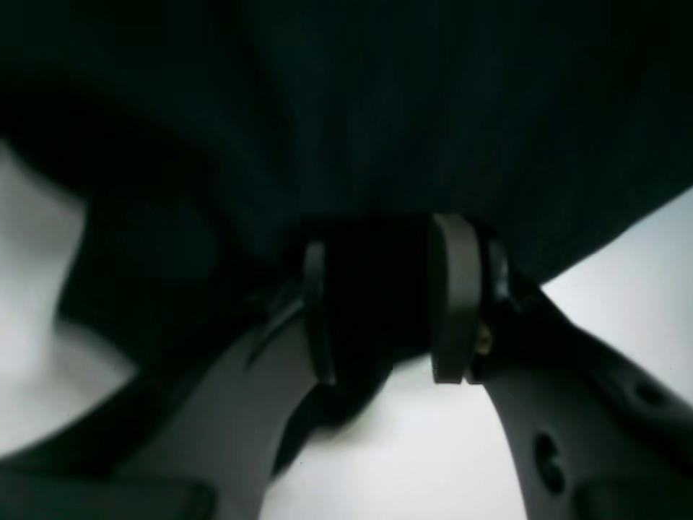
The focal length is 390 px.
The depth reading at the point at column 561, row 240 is 12.4 centimetres.
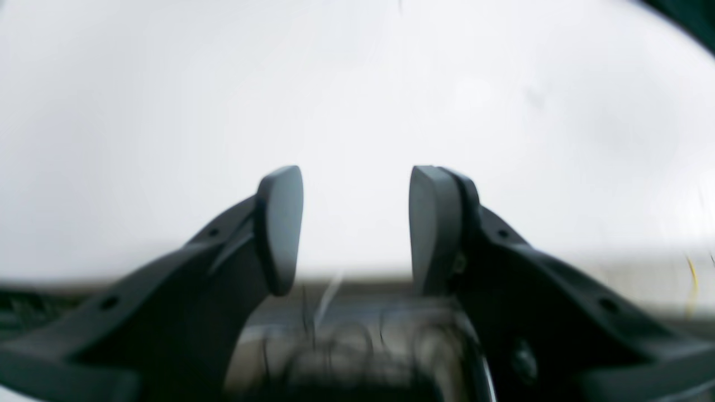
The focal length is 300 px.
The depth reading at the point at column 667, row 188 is 18.6 centimetres.
